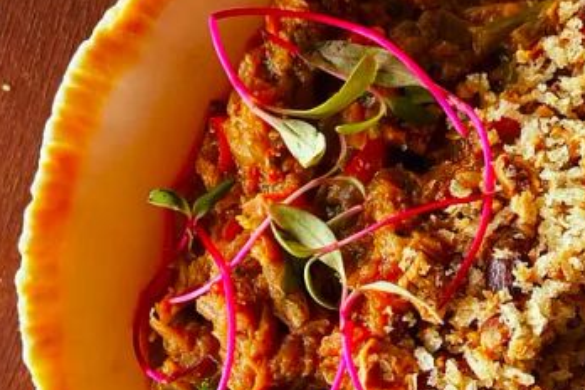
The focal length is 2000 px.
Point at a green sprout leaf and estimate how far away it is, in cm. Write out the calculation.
Location: (353, 56)
Endpoints: (313, 51), (419, 81)
Apparent size = √((419 − 313)² + (81 − 51)²) = 110 px
True size ≈ 1.5 cm
Depth = focal length × true size ÷ apparent size = 2000 × 1.5 ÷ 110 = 27.3 cm
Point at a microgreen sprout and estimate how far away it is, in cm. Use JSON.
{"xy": [227, 291], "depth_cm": 26.3}
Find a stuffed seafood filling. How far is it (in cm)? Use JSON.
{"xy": [458, 286], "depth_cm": 25.3}
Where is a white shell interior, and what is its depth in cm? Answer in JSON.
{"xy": [175, 128], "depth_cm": 27.7}
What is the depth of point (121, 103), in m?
0.27
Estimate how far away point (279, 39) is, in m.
0.27
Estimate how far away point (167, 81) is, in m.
0.27
